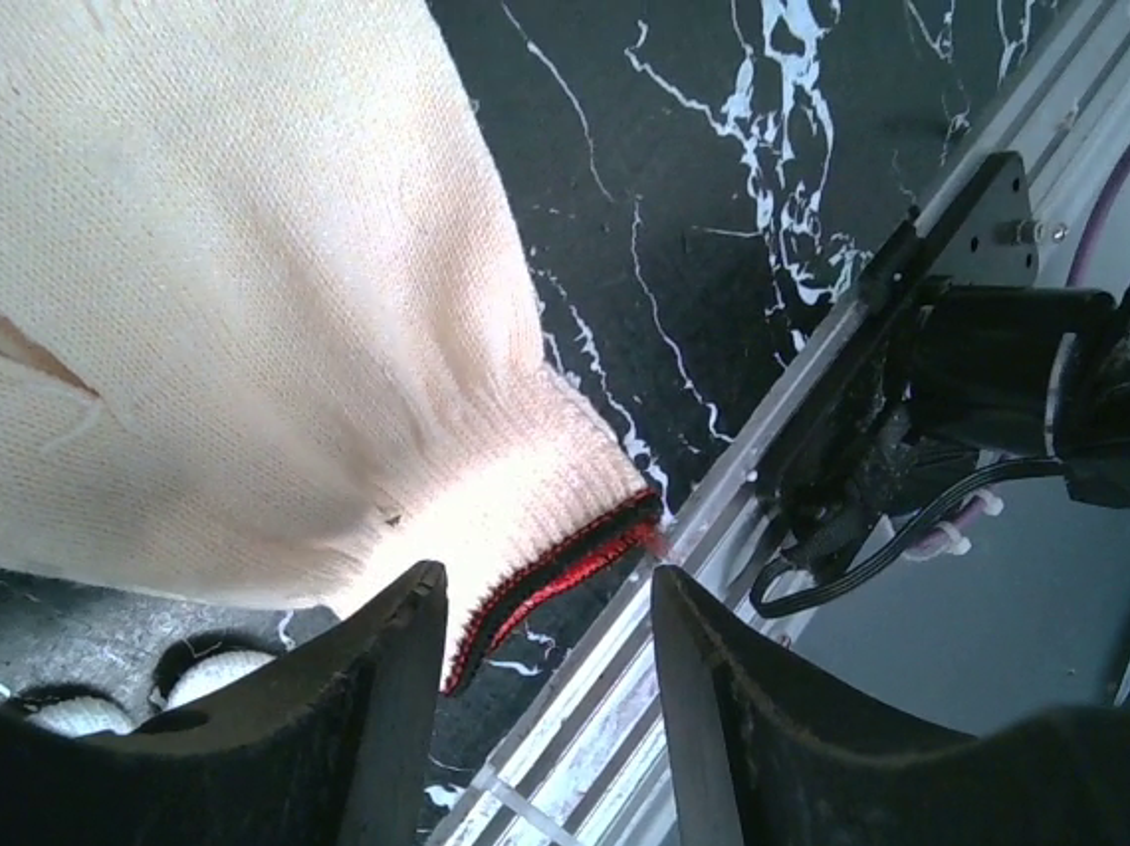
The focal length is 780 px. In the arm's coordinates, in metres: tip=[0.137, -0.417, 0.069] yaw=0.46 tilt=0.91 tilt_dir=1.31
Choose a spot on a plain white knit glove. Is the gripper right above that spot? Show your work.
Plain white knit glove: pixel (242, 375)
Spot straight below the gripper: (450, 537)
Error right in the picture ≈ -0.040 m
Error up in the picture ≈ 0.039 m
Picture right, in the arm's axes = (cos(yaw), sin(yaw)) = (cos(0.46), sin(0.46)) = (0.896, 0.444)
Picture up, in the arm's axes = (-sin(yaw), cos(yaw)) = (-0.444, 0.896)
Move = error right × picture right + error up × picture up = -0.040 × (0.896, 0.444) + 0.039 × (-0.444, 0.896) = (-0.053, 0.017) m
New position = tip + move = (0.137, -0.417) + (-0.053, 0.017) = (0.084, -0.400) m
Distance to move = √((-0.053)² + 0.017²) = 0.056 m
Lined up (within 0.02 m)? 0.056 ≥ 0.02, so no
